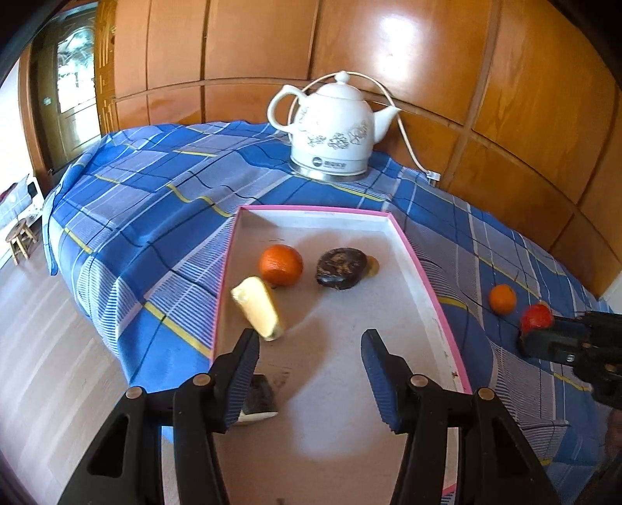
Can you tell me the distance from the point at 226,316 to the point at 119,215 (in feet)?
0.91

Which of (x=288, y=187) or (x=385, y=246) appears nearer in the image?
(x=385, y=246)

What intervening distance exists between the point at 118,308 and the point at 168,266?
7.3 cm

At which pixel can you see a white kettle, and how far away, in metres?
(334, 132), 0.332 metres

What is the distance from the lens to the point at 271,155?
441 millimetres

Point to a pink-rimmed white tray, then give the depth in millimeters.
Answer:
(424, 288), 214 millimeters

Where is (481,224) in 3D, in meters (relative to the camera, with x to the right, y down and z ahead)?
(0.357, -0.095, 0.393)

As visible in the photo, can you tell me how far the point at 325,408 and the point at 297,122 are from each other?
411mm

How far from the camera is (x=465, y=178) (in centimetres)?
44.4

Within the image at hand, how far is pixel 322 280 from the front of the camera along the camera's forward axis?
0.21m

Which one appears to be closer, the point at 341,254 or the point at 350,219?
the point at 341,254

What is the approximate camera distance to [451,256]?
30.1cm

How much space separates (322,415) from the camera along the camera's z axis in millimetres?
150

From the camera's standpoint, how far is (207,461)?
4.1 cm

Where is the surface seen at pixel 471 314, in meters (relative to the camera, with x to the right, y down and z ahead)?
(0.173, 0.047, 0.208)

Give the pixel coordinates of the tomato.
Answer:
[537,317]

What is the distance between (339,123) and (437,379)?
0.37 meters

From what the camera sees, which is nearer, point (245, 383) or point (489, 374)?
point (245, 383)

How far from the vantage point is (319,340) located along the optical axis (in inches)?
7.54

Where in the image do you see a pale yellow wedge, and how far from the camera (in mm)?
[259, 308], 171 mm

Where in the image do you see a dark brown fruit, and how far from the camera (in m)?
(341, 268), 0.211 m

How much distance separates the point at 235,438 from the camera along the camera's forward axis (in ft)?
0.42

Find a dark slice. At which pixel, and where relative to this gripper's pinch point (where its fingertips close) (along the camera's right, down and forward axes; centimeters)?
(259, 396), offset (-2.9, 4.0, -0.4)
